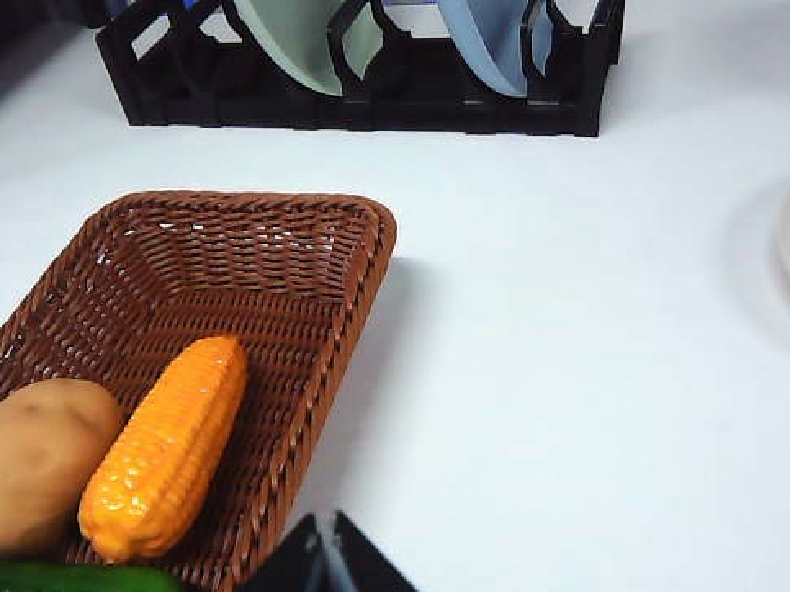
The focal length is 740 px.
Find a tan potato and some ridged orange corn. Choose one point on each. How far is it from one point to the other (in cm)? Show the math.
Tan potato: pixel (20, 470), depth: about 32.3 cm
Ridged orange corn: pixel (146, 491), depth: about 30.8 cm
Gap across the image: about 5.9 cm
Depth gap = 32.3 - 30.8 = 1.5 cm
Distance = sqrt(gap across the image^2 + depth gap^2) = sqrt(5.9^2 + 1.5^2) = 6.1 cm
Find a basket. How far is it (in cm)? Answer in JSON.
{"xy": [169, 269], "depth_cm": 47.2}
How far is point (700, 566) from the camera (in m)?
0.309
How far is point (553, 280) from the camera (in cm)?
44.0
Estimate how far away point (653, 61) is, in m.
0.581
